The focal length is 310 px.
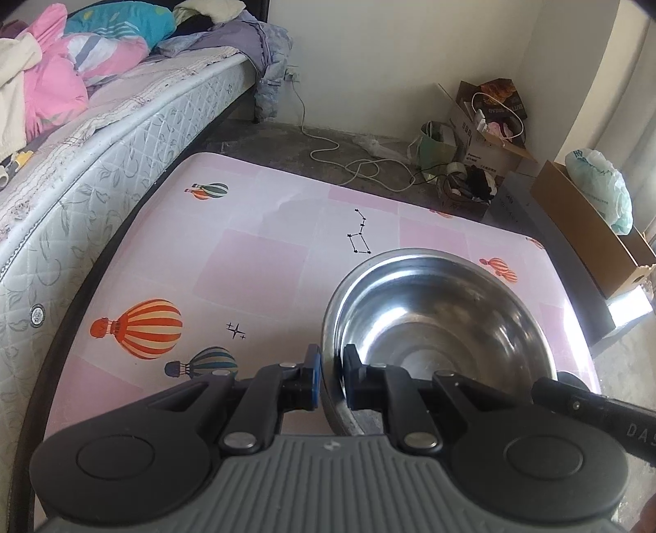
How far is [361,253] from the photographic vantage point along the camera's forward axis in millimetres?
342

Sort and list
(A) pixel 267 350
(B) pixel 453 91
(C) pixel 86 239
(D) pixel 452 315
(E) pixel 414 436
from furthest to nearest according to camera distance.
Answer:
(B) pixel 453 91 → (C) pixel 86 239 → (A) pixel 267 350 → (D) pixel 452 315 → (E) pixel 414 436

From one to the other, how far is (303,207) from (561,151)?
118.1 cm

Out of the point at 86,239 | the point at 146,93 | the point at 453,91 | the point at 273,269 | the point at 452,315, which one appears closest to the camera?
the point at 452,315

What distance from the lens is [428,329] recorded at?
0.186 m

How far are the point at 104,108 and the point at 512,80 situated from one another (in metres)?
1.608

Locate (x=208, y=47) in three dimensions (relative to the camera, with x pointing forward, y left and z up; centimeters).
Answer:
(84.4, 46.6, 88.6)

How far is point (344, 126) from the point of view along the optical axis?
153.1 cm

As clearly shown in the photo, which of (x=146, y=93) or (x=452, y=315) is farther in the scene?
(x=146, y=93)

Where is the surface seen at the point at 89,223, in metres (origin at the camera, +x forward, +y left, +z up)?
(0.463, 0.480, 0.113)

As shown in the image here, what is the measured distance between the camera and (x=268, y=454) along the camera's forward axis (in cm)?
5.6

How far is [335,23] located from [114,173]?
127.2 centimetres

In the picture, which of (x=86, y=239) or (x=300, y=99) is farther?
(x=300, y=99)

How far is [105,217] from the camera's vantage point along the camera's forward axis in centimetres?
51.3

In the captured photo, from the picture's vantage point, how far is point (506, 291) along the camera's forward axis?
187 mm

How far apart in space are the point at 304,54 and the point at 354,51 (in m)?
0.256

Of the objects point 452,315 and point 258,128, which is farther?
point 258,128

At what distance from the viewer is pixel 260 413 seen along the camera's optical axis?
70 mm

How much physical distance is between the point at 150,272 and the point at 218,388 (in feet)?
0.821

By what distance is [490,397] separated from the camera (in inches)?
2.96

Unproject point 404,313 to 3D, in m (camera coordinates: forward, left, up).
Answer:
(0.183, -0.045, -0.020)

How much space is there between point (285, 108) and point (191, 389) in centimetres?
170.4

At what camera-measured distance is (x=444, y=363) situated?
0.180 m
